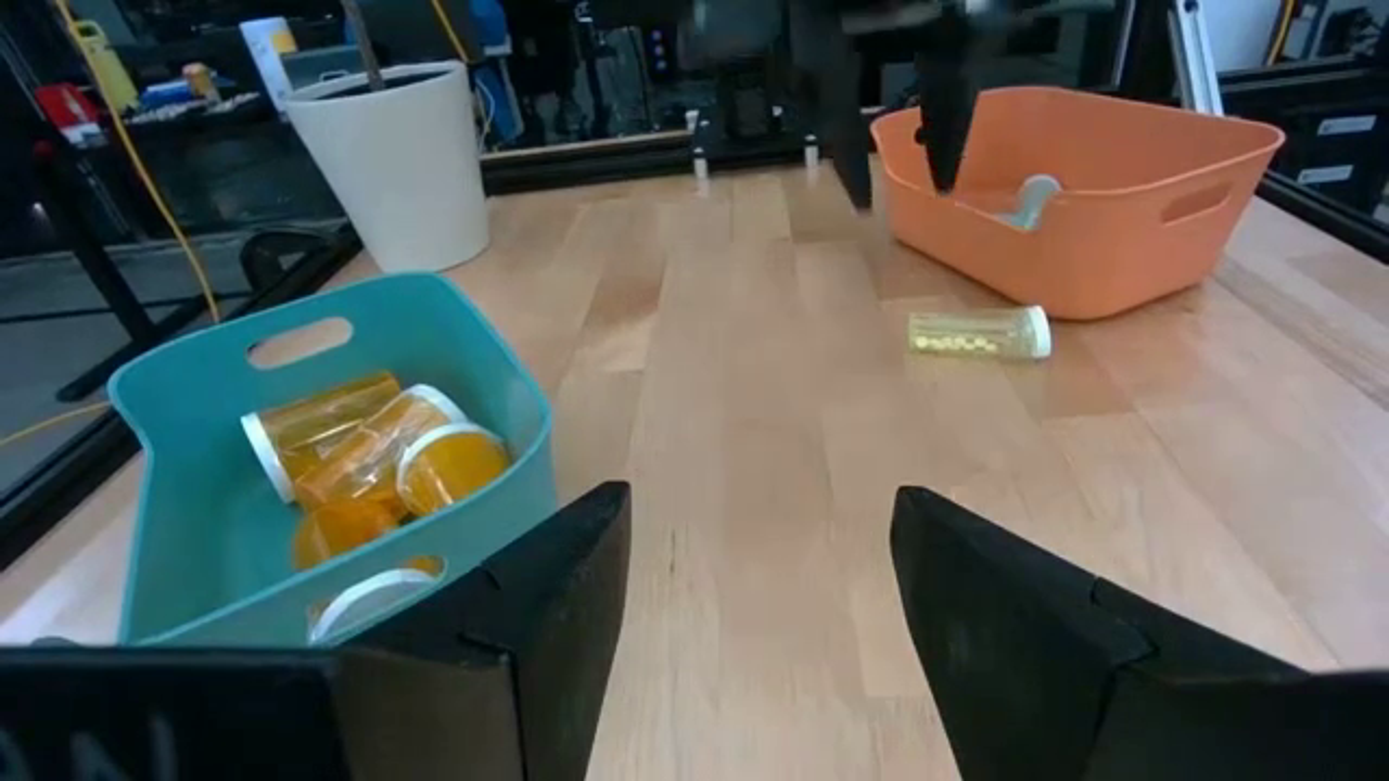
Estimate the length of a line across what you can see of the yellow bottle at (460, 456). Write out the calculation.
Physical size ≈ 4.5 cm
Endpoints: (398, 493), (495, 436)
Apparent size = √((495 - 398)² + (493 - 436)²) = 113 px
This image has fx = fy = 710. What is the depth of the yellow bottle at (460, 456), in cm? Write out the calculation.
Depth = focal length · physical size / apparent size = 710 · 4.5 / 113 = 28.3 cm
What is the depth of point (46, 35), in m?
2.113
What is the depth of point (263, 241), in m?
0.608
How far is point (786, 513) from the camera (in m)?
0.303
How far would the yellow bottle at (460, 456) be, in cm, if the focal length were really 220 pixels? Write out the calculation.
Depth = focal length · physical size / apparent size = 220 · 4.5 / 113 = 8.8 cm
